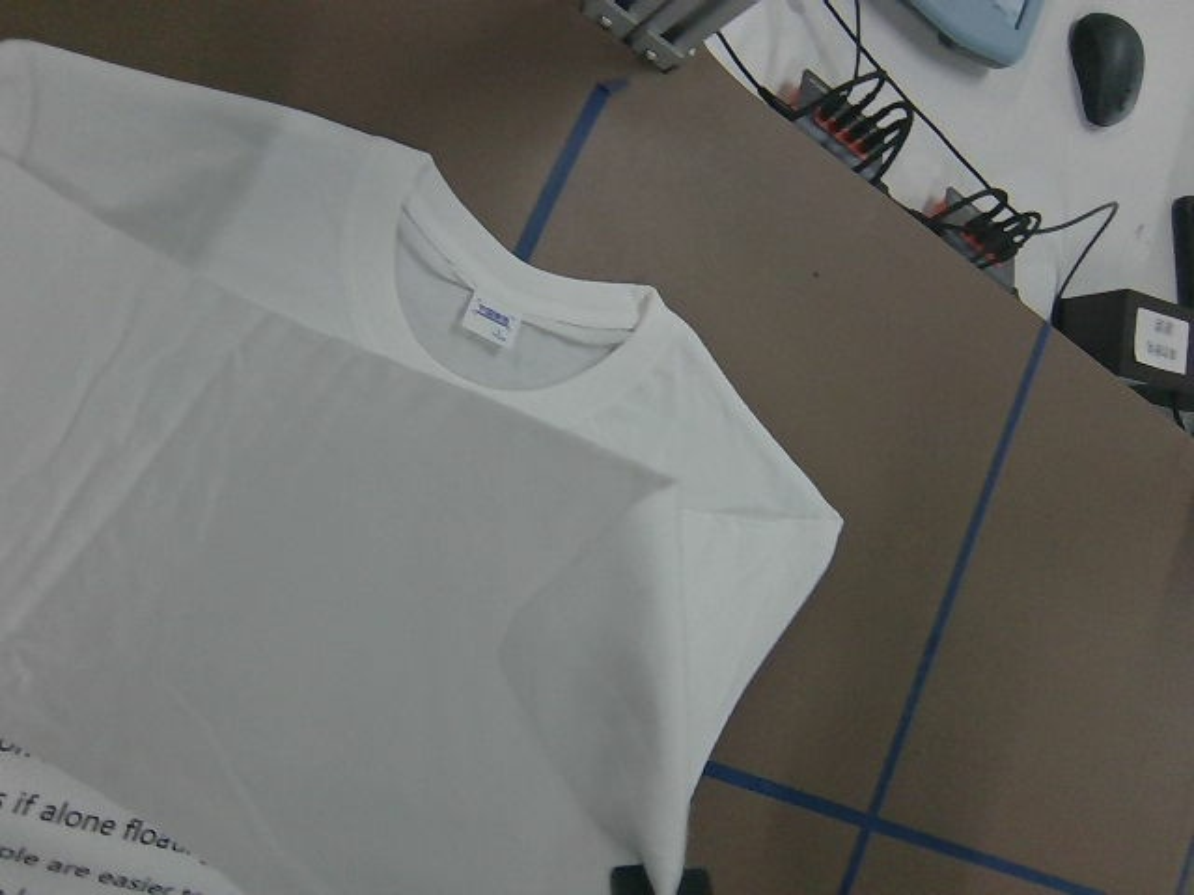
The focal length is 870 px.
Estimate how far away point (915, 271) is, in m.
0.638
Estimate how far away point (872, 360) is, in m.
0.621
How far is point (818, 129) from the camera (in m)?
0.653
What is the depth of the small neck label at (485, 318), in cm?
44.3
